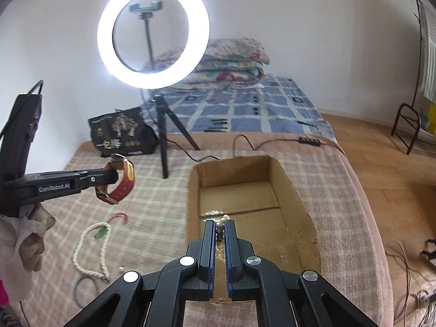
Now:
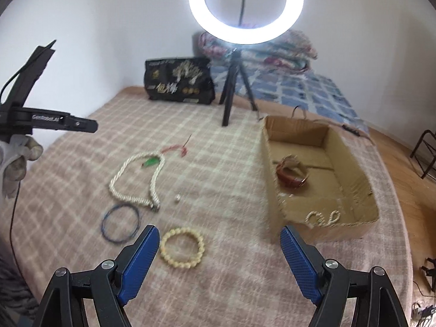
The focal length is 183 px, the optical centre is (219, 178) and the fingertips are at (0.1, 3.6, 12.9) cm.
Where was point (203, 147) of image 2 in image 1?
[143, 210]
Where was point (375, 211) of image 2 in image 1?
[319, 262]
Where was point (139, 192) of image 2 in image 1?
[95, 265]
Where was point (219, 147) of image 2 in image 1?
[157, 208]
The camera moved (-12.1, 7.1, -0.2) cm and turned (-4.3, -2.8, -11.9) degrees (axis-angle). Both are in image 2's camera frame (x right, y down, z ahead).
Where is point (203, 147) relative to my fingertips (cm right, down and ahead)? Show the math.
Same point in image 1: (143, 210)
Lens distortion: too large to triangulate
Estimated depth: about 37.3 cm
Right of the camera = (x - centre x) * depth / focal length = (203 - 219) * 37.3 / 183 = -3.3 cm
Down from the camera = (y - centre y) * depth / focal length = (147 - 178) * 37.3 / 183 = -6.3 cm
From the fingertips = (right, down, depth) - fingertips = (-3.3, -6.3, 37.3) - (0.1, 3.6, 12.9) = (-3.4, -9.9, 24.4) cm
Between the fingers? no
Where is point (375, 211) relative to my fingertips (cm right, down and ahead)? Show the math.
Same point in image 1: (319, 262)
Lens distortion: too large to triangulate
Estimated depth: about 19.5 cm
Right of the camera: about 23.2 cm
Down from the camera: about 4.9 cm
From the fingertips = (right, down, depth) - fingertips = (23.2, 4.9, 19.5) - (0.1, 3.6, 12.9) = (23.1, 1.3, 6.6) cm
Between the fingers? no
